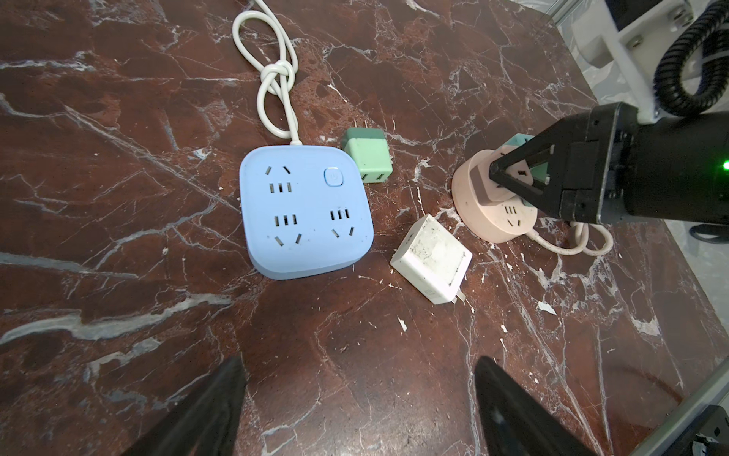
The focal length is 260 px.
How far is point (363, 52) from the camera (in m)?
0.327
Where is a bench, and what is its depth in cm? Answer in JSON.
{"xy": [118, 118], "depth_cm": 19.9}
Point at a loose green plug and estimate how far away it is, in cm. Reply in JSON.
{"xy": [368, 160], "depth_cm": 24.0}
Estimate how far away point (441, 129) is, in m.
0.332
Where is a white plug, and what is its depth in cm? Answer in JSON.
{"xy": [432, 262], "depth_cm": 22.1}
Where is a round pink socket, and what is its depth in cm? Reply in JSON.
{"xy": [487, 227], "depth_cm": 27.8}
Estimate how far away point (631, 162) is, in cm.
15.6
